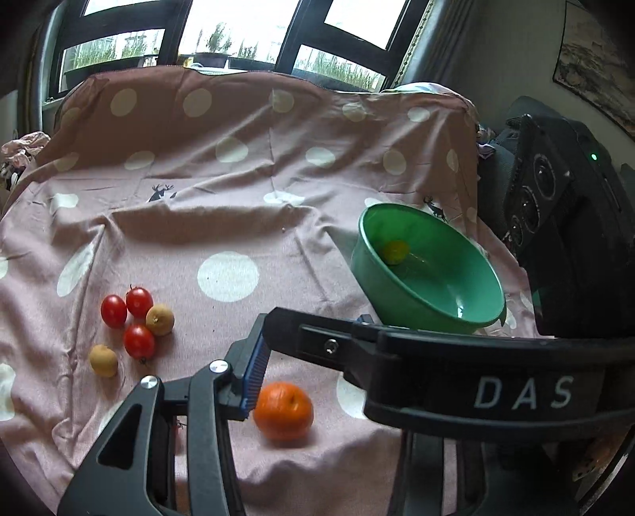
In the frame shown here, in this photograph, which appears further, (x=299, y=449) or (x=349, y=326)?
(x=299, y=449)

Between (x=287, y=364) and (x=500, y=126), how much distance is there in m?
1.309

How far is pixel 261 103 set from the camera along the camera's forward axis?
0.459 m

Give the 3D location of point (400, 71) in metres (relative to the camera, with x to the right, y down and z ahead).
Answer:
(0.434, -0.997, 0.950)

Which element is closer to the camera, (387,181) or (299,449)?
(299,449)

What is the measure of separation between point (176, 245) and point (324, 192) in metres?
0.278

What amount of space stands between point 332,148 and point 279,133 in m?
0.129

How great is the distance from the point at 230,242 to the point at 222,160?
21.8cm

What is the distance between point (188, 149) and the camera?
391 millimetres

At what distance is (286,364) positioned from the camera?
7.51 inches

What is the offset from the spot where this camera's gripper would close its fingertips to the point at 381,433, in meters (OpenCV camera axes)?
(0.043, 0.084, 0.001)

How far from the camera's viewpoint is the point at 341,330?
80 mm

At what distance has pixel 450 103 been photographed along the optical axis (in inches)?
21.33

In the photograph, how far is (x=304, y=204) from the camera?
0.374 m

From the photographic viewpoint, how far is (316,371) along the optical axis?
0.190 metres

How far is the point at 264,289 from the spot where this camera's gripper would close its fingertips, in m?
0.124

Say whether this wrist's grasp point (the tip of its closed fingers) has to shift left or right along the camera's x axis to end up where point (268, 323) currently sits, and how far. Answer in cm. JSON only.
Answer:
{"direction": "left", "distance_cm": 2.1}

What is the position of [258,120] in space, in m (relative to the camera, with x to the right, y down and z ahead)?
(-0.131, -0.300, 0.453)

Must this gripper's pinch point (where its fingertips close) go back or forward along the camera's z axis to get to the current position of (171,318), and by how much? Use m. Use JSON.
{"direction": "forward", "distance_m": 0.041}

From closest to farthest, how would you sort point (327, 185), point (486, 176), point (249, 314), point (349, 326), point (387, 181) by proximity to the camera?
point (349, 326) < point (249, 314) < point (327, 185) < point (387, 181) < point (486, 176)

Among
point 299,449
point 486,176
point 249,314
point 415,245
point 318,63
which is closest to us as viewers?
point 299,449

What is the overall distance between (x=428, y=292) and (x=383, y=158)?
0.383 meters

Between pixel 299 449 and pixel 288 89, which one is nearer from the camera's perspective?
pixel 299 449

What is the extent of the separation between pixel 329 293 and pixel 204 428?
19.5 cm

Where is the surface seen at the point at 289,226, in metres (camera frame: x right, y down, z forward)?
(-0.037, -0.043, 0.311)

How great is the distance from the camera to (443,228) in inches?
12.89

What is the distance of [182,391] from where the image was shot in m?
0.062
